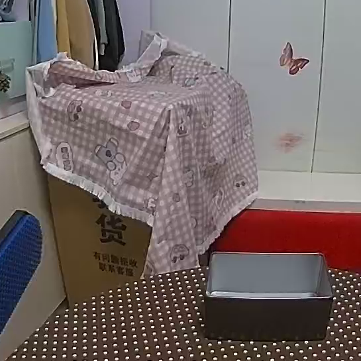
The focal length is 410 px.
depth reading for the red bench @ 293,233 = 153 cm
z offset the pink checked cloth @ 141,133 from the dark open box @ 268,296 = 64 cm
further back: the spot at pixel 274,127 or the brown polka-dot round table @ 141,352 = the spot at pixel 274,127
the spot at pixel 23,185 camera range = 118 cm
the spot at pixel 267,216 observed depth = 154 cm
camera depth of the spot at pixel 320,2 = 151 cm
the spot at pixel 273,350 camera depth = 44 cm
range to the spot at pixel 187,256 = 113 cm
